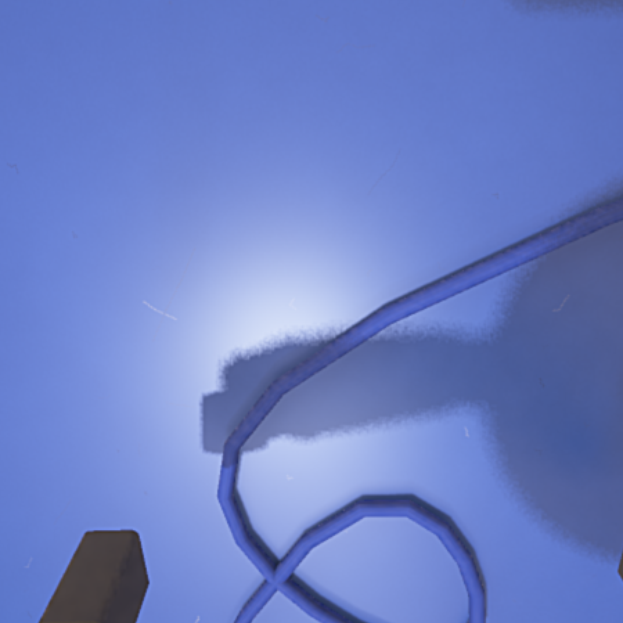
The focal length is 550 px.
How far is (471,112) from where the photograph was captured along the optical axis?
10.6cm

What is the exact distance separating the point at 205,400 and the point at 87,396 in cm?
3.0

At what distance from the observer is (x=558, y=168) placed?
0.106 meters

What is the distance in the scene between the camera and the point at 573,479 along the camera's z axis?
0.118 m

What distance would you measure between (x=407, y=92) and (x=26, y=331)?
4.02 inches

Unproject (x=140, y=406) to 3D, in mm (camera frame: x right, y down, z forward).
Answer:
(-41, 23, 133)

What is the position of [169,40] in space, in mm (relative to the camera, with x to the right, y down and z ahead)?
(-28, -54, 113)

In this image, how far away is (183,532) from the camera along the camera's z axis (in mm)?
139

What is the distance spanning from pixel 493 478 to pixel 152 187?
3.88 inches

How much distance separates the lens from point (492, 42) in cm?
10.3

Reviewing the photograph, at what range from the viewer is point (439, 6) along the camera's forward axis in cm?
10.3

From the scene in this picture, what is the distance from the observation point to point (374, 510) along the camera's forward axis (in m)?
0.124

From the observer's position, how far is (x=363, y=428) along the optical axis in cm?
12.4

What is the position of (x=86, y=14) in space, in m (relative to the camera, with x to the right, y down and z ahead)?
(-0.045, -0.060, 0.115)

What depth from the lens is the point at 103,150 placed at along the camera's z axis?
120mm
